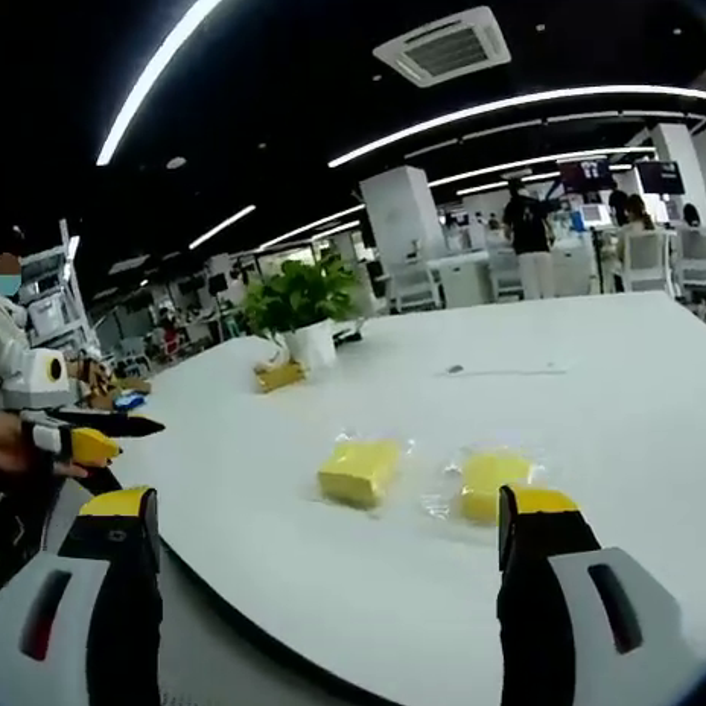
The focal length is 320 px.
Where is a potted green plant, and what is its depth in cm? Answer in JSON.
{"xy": [297, 303], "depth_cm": 83.0}
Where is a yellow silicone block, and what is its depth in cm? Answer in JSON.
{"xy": [353, 477], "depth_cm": 36.5}
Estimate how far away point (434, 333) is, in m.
0.967
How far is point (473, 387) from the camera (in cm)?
56.4
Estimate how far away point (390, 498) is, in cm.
36.3
